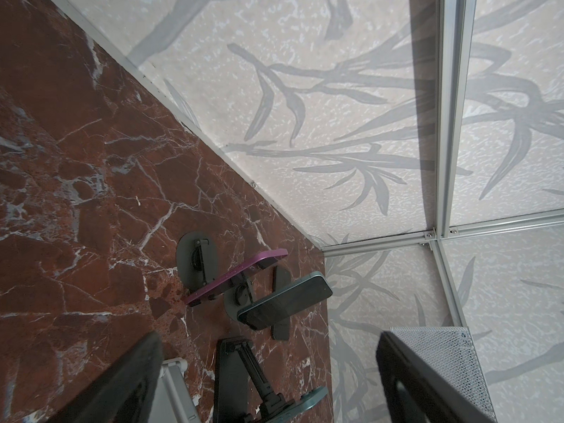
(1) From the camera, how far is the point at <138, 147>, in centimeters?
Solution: Somewhere near 30.8 centimeters.
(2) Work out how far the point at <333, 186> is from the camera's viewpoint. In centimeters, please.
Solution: Roughly 61.9 centimeters.
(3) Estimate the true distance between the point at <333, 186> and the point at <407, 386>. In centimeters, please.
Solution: Around 56.0 centimeters, point to point.
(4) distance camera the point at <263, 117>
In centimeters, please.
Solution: Somewhere near 43.5 centimeters.
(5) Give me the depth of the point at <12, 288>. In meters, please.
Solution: I'd estimate 0.182 meters.
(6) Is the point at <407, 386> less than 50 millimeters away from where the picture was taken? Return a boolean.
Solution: false
